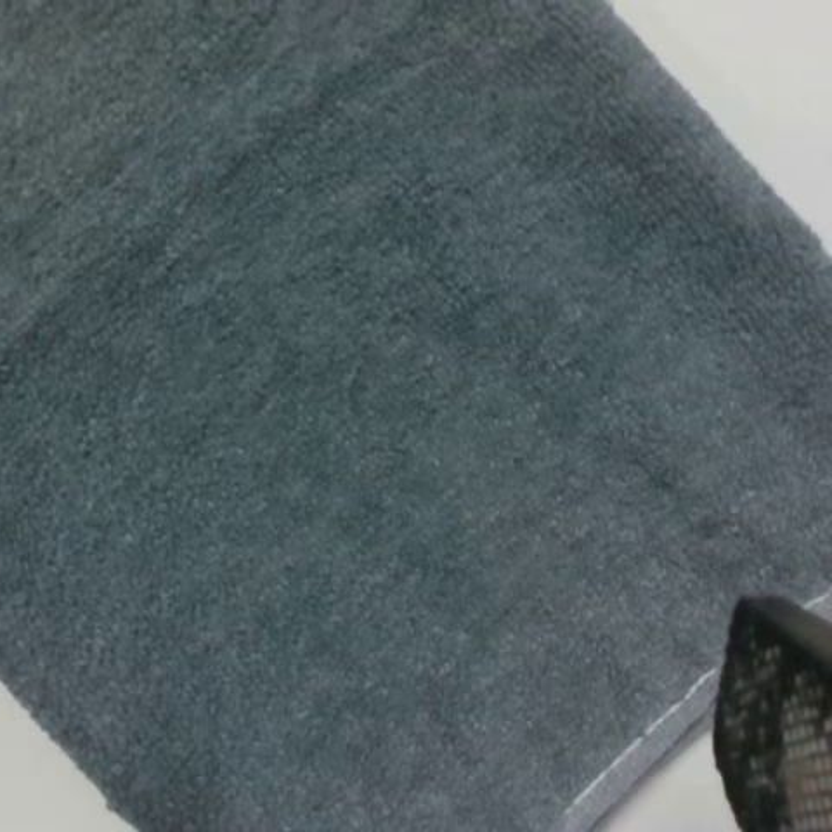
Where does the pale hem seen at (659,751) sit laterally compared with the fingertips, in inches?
Estimate: 2.7 inches right.
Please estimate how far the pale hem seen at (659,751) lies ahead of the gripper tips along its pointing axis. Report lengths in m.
Close to 0.055 meters.
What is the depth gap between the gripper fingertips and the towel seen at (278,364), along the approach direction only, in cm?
About 8.6 centimeters.
